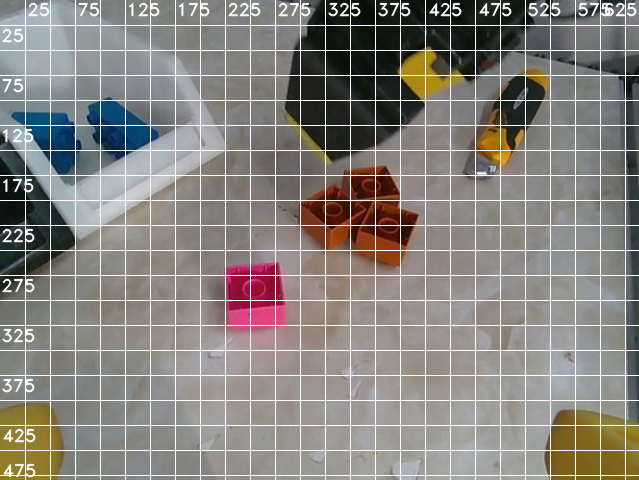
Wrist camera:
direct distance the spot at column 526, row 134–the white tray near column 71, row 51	15 inches
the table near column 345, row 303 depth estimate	12 inches
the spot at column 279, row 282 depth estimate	11 inches
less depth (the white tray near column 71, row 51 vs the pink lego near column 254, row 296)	the pink lego
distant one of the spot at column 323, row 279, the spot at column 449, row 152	the spot at column 449, row 152
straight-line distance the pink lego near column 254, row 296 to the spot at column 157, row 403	3 inches
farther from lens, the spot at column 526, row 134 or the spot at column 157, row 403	the spot at column 526, row 134
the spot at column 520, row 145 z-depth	16 inches
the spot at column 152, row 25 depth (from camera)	21 inches
